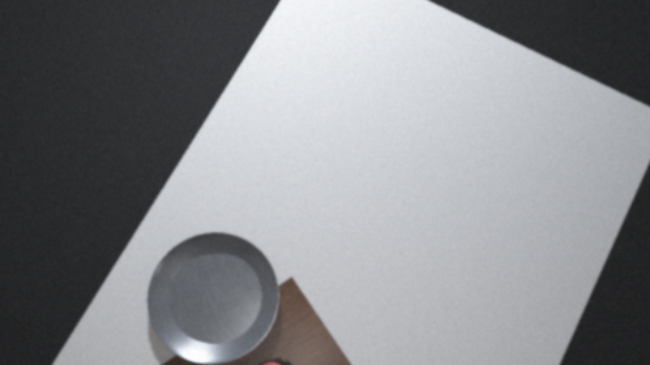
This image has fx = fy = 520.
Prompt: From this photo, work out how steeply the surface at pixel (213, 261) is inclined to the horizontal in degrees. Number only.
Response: 0

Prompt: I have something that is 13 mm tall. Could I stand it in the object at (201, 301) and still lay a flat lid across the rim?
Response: yes

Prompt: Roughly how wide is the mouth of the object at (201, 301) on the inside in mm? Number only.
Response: 243

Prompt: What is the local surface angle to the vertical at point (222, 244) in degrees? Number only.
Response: 61

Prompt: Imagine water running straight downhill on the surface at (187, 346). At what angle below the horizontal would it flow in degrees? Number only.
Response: 29

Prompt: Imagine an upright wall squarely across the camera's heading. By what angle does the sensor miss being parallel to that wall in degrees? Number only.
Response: 73

